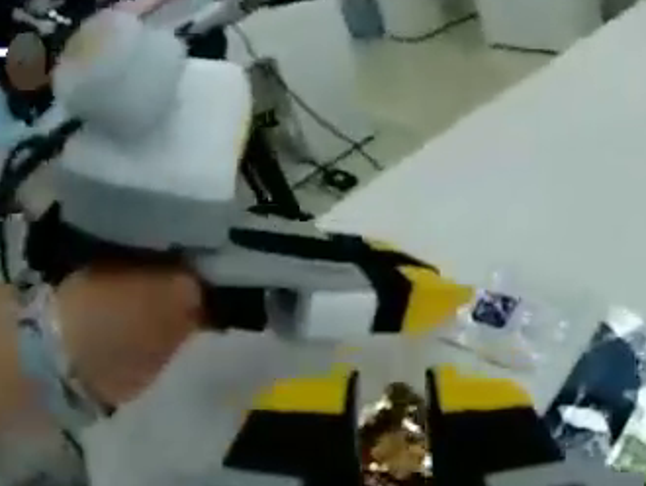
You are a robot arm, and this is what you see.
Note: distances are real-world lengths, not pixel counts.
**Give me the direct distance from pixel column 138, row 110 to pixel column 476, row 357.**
19.0 centimetres

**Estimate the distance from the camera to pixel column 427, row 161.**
35.4 centimetres

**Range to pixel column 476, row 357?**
20.0 centimetres

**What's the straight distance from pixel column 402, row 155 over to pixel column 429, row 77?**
96.6 centimetres

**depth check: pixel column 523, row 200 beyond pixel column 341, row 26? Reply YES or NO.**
NO

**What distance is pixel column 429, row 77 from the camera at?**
244.6 centimetres

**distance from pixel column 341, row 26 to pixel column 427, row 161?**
183.7 centimetres

